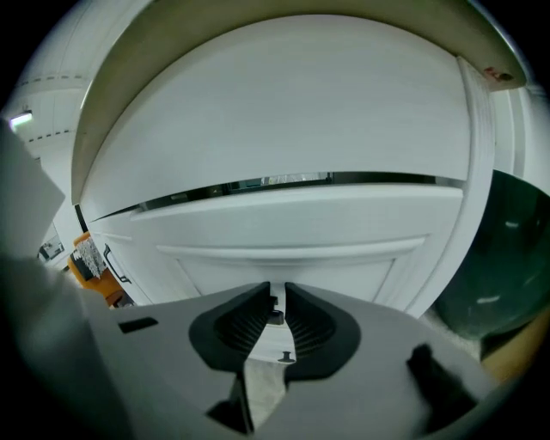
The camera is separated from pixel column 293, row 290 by 9.2 cm.
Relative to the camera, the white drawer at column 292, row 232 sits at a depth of 8.0 cm.
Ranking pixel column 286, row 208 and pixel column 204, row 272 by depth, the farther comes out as pixel column 204, row 272.
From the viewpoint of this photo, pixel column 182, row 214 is 9.0 cm away.
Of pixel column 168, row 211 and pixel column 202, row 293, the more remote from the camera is pixel column 202, row 293.
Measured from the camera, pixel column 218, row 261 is 10.0 cm away.
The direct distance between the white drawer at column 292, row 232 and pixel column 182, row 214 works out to 8.6 cm.
